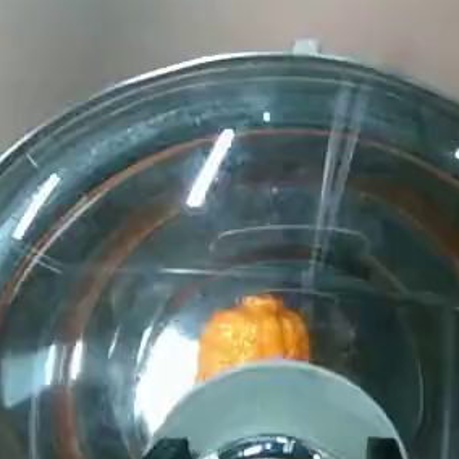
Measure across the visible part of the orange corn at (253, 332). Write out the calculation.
Physical span ≈ 4.2 cm
Edges: (199, 343), (305, 322)
Span in the image = √((305 - 199)² + (343 - 322)²) = 108 px
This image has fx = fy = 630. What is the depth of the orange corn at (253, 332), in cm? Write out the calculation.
Depth = focal length × physical span / span in the image = 630 × 4.2 / 108 = 24.5 cm
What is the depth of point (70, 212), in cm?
19.9
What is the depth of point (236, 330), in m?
0.24
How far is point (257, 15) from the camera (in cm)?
32.4
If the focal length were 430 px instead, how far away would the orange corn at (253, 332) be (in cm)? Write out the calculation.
Depth = focal length × physical span / span in the image = 430 × 4.2 / 108 = 16.7 cm
